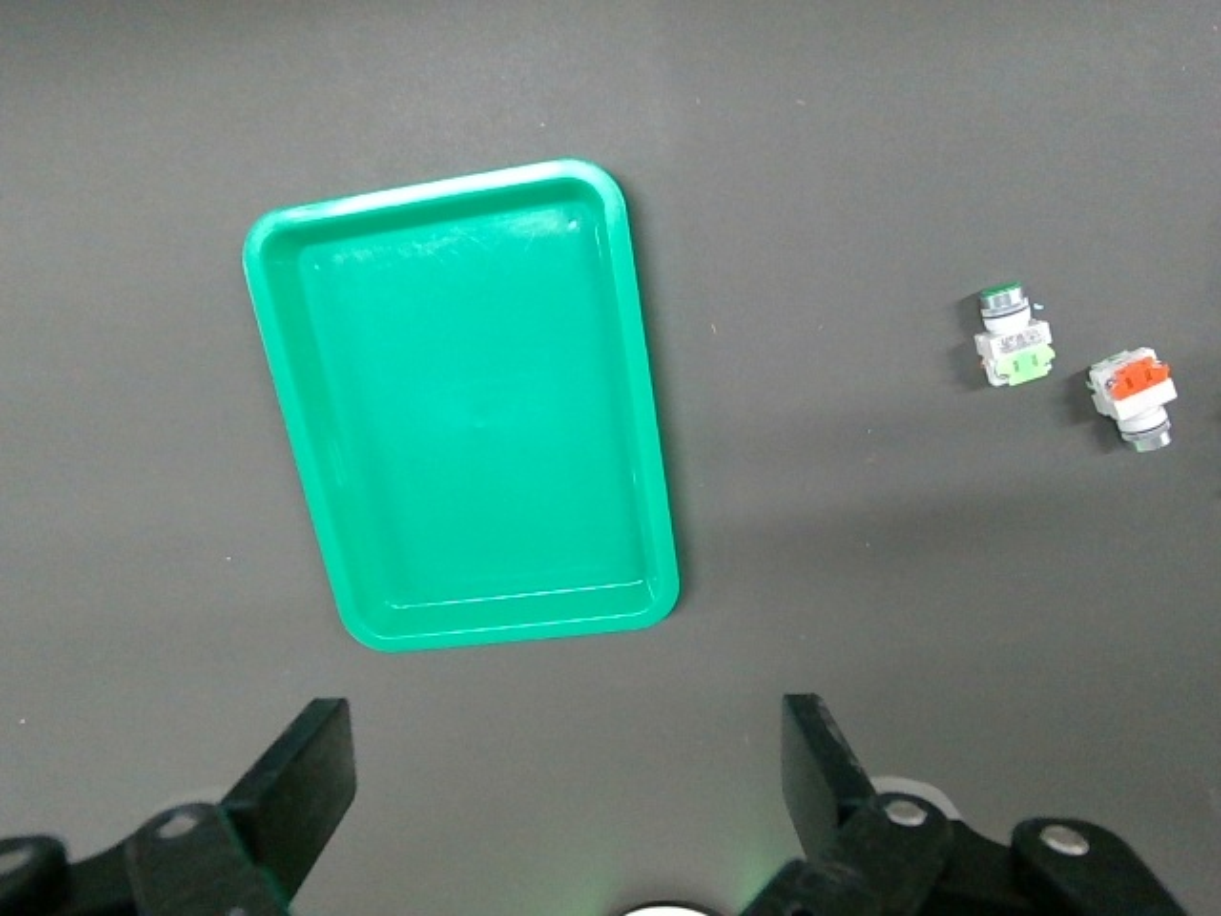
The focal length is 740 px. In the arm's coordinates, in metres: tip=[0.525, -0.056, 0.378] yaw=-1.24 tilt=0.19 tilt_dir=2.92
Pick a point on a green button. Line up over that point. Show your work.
Green button: at (1012, 342)
Going straight down, the gripper lands at: (652, 428)
Gap right in the image ≈ 0.235 m
Gap up in the image ≈ 0.056 m
Image right, in the arm's axes = (cos(yaw), sin(yaw)) = (cos(-1.24), sin(-1.24)) = (0.325, -0.946)
Image up, in the arm's axes = (-sin(yaw), cos(yaw)) = (0.946, 0.325)
Move = gap right × image right + gap up × image up = 0.235 × (0.325, -0.946) + 0.056 × (0.946, 0.325) = (0.129, -0.204) m
New position = tip + move = (0.525, -0.056) + (0.129, -0.204) = (0.654, -0.260) m
Distance to move = √(0.129² + (-0.204)²) = 0.241 m
Lined up already (within 0.02 m)? 0.241 ≥ 0.02, so no
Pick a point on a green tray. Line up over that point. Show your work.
Green tray: at (468, 399)
Going straight down, the gripper lands at: (652, 428)
Gap right in the image ≈ -0.136 m
Gap up in the image ≈ 0.016 m
Image right, in the arm's axes = (cos(yaw), sin(yaw)) = (cos(-1.24), sin(-1.24)) = (0.325, -0.946)
Image up, in the arm's axes = (-sin(yaw), cos(yaw)) = (0.946, 0.325)
Move = gap right × image right + gap up × image up = -0.136 × (0.325, -0.946) + 0.016 × (0.946, 0.325) = (-0.029, 0.134) m
New position = tip + move = (0.525, -0.056) + (-0.029, 0.134) = (0.496, 0.078) m
Distance to move = √((-0.029)² + 0.134²) = 0.137 m
Lined up already (within 0.02 m)? 0.137 ≥ 0.02, so no
